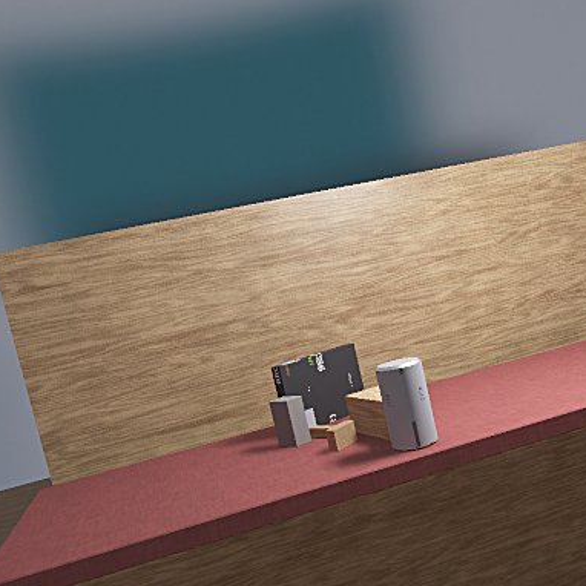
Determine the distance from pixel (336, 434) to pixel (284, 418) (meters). 0.132 m
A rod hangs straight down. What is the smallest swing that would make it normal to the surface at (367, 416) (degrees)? 90 deg
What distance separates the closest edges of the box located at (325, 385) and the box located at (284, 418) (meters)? 0.028 m
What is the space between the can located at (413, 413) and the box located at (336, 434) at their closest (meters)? 0.095 m
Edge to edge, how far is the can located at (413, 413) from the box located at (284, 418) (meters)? 0.207 m
